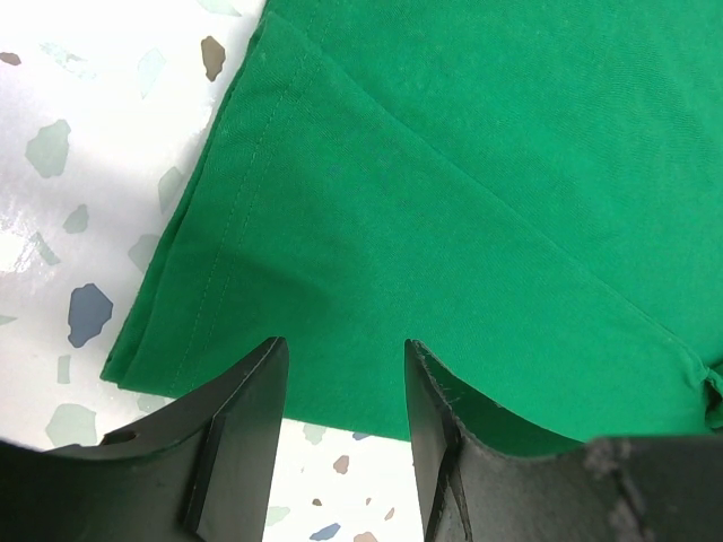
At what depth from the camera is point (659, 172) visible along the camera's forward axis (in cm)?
24.9

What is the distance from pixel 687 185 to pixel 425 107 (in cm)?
19.6

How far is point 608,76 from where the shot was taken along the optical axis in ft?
0.691

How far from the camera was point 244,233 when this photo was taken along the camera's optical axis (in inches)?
6.04

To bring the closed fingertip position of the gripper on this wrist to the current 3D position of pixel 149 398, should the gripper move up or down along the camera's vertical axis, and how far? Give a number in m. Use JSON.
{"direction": "down", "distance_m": 0.021}

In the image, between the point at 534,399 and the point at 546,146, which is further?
the point at 534,399

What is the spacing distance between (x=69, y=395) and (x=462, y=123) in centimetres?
17.8

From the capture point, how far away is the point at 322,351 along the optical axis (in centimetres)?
18.3

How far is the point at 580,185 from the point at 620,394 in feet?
0.530

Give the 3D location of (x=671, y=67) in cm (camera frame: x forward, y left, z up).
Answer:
(22.9, -15.9, 10.9)

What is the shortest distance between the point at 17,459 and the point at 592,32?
24.4 centimetres

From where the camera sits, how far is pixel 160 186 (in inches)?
5.55

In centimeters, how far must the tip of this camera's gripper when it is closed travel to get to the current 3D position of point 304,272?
3.6

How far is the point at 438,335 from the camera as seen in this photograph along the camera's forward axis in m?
0.211

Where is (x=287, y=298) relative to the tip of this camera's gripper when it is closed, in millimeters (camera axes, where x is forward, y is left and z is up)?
(21, 23, 15)

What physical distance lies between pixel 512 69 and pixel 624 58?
7.1cm

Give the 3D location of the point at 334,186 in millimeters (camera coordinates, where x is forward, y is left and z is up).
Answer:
(163, 13, 32)

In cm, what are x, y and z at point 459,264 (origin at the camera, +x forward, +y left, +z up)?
(20.3, -4.2, 0.5)

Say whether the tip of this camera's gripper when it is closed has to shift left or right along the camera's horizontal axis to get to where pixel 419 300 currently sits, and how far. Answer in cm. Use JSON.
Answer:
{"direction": "right", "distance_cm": 3.1}

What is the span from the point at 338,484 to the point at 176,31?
197 millimetres

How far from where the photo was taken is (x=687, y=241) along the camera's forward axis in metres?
0.283

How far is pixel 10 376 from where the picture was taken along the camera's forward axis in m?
0.137

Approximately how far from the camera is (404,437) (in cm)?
21.8

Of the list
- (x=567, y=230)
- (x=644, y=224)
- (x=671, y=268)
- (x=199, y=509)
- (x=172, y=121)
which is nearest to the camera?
(x=199, y=509)

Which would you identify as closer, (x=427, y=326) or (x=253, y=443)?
(x=253, y=443)

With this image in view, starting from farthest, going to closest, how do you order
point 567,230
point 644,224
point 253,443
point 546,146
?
point 644,224 → point 567,230 → point 546,146 → point 253,443
